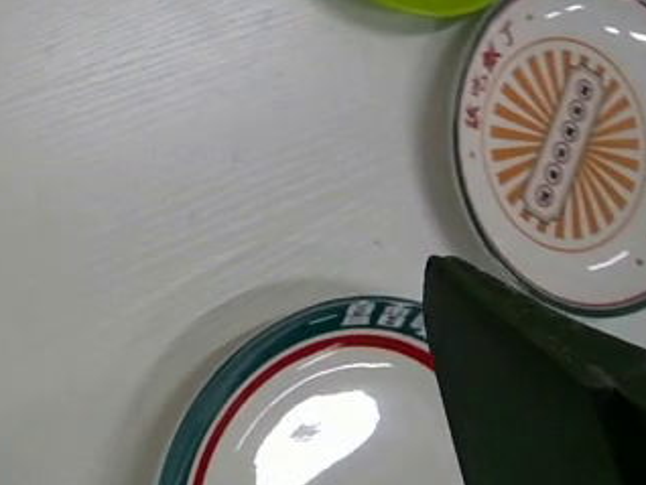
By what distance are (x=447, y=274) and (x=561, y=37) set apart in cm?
32.8

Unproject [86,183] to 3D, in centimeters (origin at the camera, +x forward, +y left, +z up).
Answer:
(32.2, 9.9, 2.5)

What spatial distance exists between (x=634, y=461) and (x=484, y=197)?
1.080ft

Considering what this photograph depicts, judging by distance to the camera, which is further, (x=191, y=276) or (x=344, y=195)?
(x=344, y=195)

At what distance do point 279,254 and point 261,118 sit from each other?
0.062 m

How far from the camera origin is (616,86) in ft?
1.466

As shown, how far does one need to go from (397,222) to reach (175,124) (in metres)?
0.119

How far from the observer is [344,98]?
1.238 feet

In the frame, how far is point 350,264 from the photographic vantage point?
0.379m

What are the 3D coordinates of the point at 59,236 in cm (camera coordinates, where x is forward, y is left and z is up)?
(31.8, 10.9, 0.2)

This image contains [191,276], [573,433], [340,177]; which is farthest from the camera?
[340,177]

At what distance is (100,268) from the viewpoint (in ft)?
1.069

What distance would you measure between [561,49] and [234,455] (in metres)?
0.265

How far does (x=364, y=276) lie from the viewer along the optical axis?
1.256 feet

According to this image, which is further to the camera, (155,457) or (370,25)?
(370,25)

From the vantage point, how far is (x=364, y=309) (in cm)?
36.7

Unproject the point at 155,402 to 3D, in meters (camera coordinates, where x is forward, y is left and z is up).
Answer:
(0.337, 0.072, -0.068)

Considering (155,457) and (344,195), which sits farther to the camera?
(344,195)

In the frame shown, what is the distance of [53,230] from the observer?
316mm

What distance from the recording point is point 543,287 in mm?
417

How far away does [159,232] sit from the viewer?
0.337m

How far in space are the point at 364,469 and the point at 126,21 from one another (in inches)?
9.06

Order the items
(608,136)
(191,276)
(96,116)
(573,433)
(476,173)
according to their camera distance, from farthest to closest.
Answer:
(608,136) > (476,173) > (191,276) > (96,116) > (573,433)
